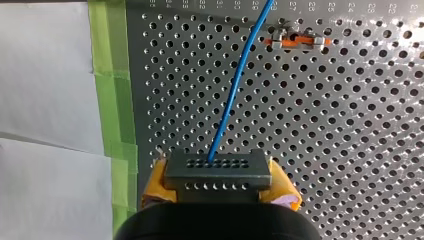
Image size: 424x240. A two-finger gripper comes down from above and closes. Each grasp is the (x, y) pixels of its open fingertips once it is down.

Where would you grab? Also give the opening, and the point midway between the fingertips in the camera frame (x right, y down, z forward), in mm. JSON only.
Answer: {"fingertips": [[291, 62], [298, 15]], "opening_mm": 32, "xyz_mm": [58, -63, 214]}

